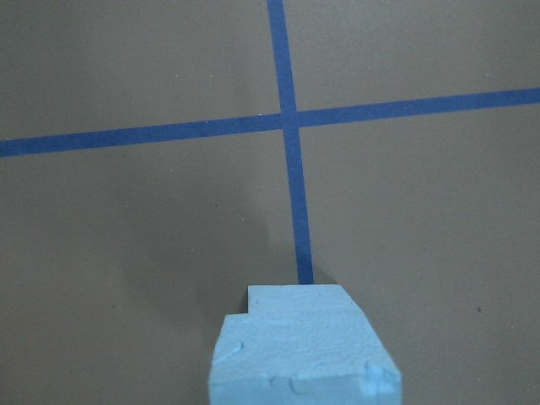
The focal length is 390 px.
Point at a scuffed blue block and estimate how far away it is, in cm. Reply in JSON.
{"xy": [305, 348], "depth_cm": 14.5}
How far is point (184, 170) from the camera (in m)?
0.243
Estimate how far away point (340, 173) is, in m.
0.249
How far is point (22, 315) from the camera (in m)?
0.240
